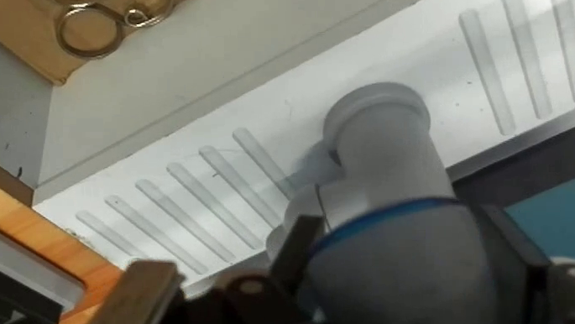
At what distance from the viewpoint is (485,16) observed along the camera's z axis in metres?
0.263

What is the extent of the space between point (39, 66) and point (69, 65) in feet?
0.052

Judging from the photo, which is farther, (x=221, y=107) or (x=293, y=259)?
(x=221, y=107)

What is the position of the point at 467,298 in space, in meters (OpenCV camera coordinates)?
(0.041, 0.031, 0.140)

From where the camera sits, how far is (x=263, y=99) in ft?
0.901

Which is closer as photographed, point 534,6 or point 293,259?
point 293,259

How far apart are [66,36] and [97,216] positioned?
0.354ft

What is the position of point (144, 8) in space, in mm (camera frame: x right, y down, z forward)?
(-79, -85, 345)

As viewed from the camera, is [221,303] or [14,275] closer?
[221,303]

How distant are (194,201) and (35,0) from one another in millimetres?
137

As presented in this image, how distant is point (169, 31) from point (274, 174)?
10.0cm

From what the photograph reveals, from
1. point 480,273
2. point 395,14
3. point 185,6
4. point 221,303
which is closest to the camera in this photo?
point 221,303

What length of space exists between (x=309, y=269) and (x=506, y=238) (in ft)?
0.163

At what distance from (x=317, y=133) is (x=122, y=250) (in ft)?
0.404

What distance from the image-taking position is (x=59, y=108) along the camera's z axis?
0.345 m

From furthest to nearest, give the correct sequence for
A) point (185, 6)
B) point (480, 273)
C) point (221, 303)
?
point (185, 6)
point (480, 273)
point (221, 303)

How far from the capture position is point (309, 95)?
27.7cm

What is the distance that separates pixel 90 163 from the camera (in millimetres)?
297

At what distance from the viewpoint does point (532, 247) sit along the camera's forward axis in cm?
13.9

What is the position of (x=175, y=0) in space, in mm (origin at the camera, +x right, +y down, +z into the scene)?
(-62, -90, 347)

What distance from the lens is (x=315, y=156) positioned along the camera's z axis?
0.302m

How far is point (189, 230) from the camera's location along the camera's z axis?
326mm

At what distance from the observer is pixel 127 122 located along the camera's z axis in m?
0.302
